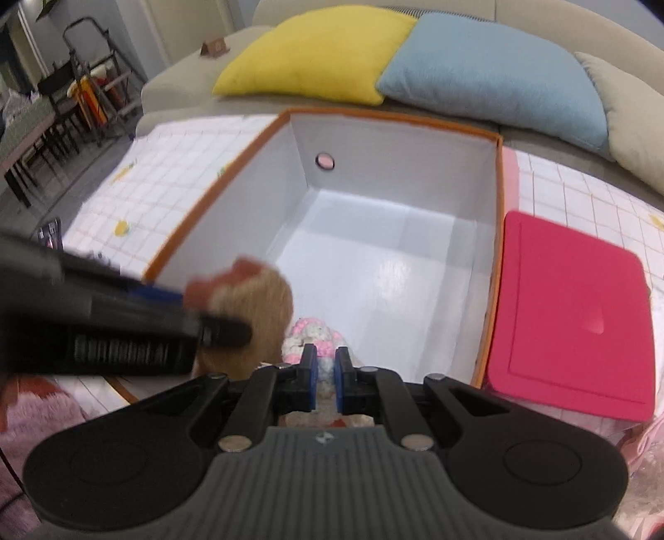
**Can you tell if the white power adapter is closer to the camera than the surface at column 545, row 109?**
I don't see the white power adapter anywhere in the frame.

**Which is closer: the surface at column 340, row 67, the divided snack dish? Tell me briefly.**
I can't see the divided snack dish here.

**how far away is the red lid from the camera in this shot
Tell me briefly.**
Looks like 12.4 centimeters.

